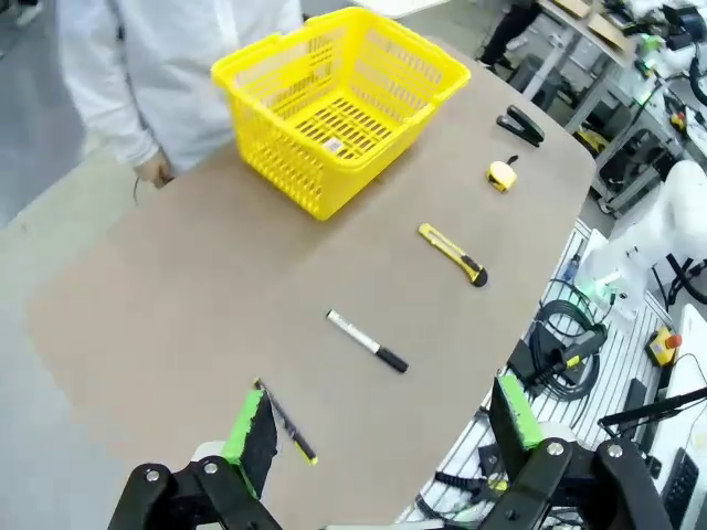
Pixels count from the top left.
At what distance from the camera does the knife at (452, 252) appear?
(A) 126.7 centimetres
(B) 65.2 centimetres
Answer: (B)
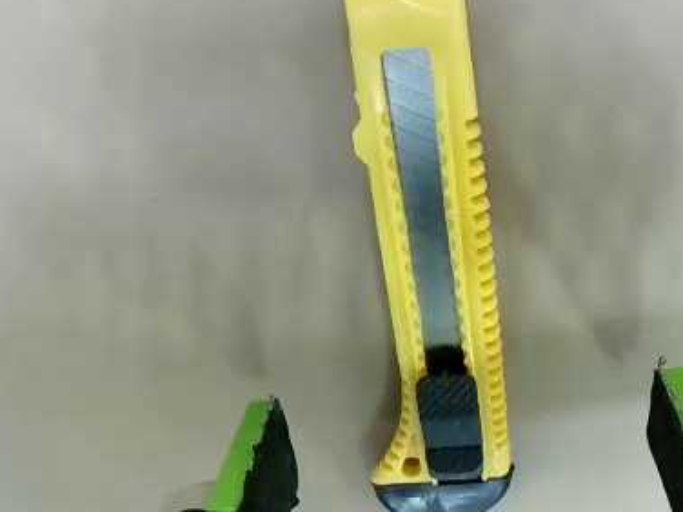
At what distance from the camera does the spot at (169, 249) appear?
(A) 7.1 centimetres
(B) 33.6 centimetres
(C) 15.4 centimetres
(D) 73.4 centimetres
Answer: (C)
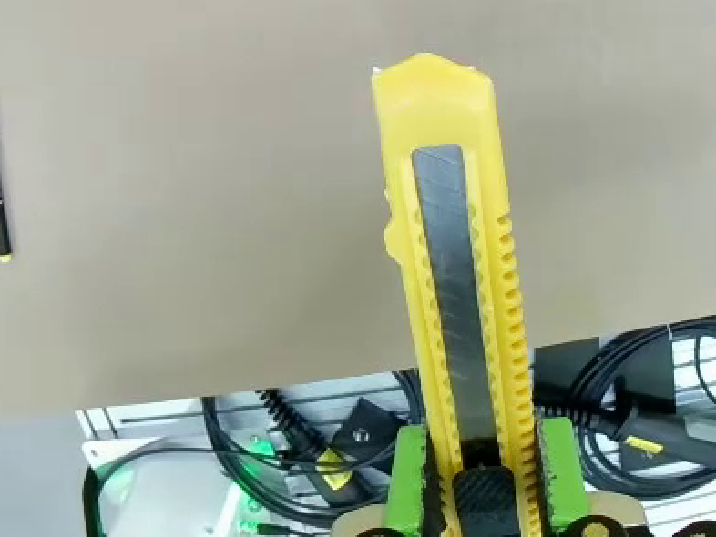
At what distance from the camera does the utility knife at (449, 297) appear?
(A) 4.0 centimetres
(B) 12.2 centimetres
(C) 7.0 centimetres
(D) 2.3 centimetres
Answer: (B)
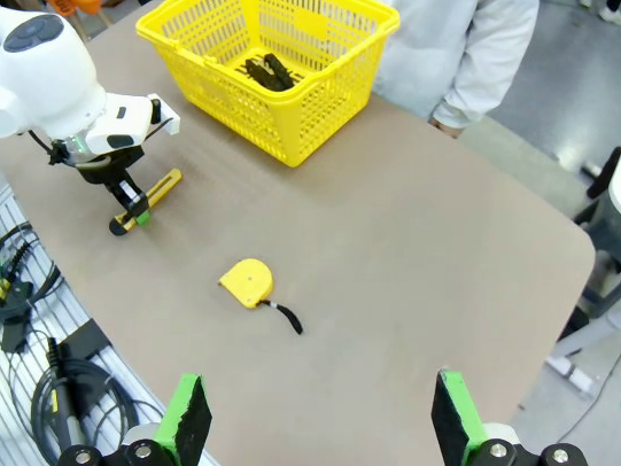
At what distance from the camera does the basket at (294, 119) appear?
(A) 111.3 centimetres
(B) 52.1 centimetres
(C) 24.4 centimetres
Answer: (B)
